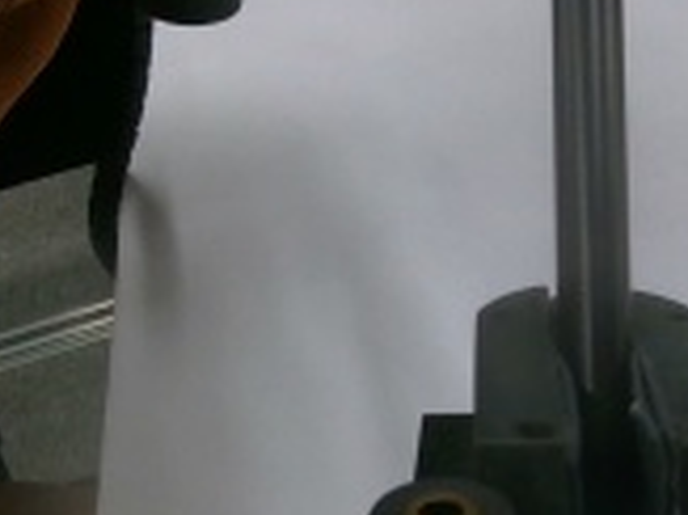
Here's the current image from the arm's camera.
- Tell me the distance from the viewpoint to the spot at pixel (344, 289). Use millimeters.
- The camera is 282 millimeters from the spot at pixel (344, 289).
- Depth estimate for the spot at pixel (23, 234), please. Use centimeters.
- The depth is 159.0 centimeters.
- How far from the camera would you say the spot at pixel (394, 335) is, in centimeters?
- Around 25.9 centimeters.
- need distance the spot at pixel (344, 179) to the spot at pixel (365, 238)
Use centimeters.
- That's roughly 3.7 centimeters.
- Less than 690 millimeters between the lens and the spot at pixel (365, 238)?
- yes
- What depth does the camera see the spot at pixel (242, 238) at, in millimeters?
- Maybe 317 millimeters.
